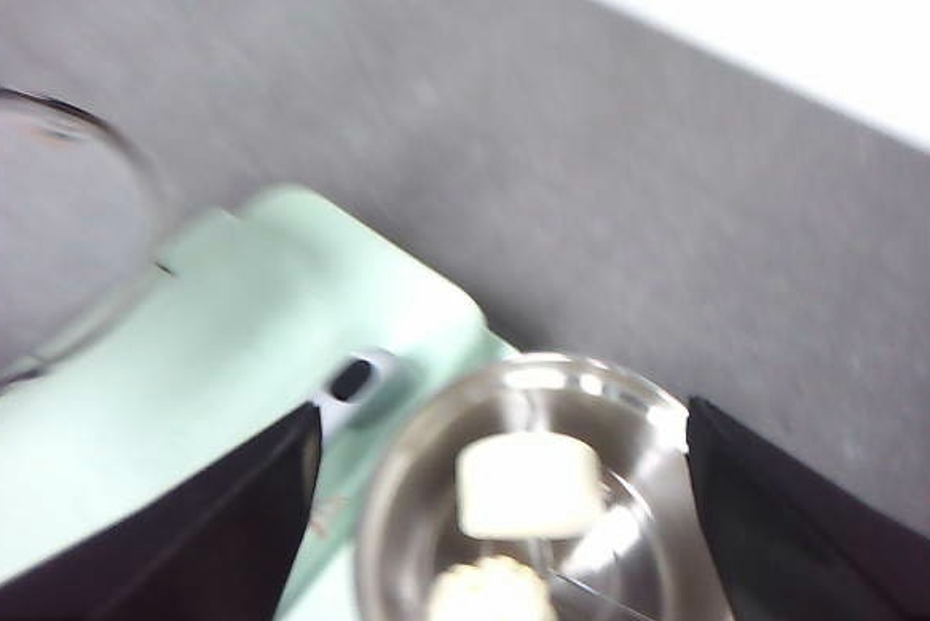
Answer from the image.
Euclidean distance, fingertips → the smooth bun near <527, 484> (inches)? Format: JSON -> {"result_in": 7.4}
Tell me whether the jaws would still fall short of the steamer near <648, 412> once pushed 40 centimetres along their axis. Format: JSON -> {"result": false}
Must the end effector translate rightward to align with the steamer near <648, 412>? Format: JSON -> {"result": true}
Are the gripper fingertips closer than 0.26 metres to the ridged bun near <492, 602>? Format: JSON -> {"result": true}
